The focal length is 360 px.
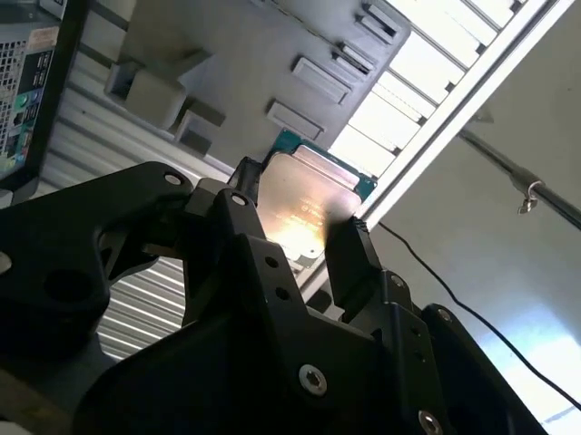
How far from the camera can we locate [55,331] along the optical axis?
0.058 m

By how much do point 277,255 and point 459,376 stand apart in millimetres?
60

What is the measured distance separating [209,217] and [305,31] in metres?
0.274

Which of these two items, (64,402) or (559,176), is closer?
(64,402)

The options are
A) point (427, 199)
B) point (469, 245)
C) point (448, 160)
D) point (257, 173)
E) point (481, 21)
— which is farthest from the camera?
point (469, 245)

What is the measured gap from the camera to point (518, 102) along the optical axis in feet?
3.844

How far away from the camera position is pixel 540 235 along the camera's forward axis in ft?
4.728

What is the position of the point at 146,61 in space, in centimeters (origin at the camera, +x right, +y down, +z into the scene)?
(-13.4, -14.6, 33.3)

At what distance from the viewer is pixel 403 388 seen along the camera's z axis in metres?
0.070

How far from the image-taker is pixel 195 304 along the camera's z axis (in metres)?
0.092

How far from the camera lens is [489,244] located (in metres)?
1.472

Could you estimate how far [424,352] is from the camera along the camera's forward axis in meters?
0.084

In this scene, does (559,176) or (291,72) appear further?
(559,176)

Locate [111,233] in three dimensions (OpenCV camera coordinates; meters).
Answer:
(-0.041, 0.004, 0.081)

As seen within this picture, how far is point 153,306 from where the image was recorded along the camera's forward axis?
507 millimetres

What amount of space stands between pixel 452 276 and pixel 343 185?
1.607 m

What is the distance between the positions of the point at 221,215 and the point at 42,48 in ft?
0.999

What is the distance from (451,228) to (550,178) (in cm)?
38.7

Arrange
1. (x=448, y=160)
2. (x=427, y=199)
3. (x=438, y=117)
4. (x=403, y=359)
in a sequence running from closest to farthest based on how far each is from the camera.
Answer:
(x=403, y=359) → (x=438, y=117) → (x=448, y=160) → (x=427, y=199)

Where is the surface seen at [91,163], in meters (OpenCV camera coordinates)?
(-0.218, -0.059, 0.392)

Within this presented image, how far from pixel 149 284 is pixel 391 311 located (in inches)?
17.75

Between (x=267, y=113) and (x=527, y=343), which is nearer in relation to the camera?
(x=267, y=113)

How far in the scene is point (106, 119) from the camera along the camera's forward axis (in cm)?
36.7
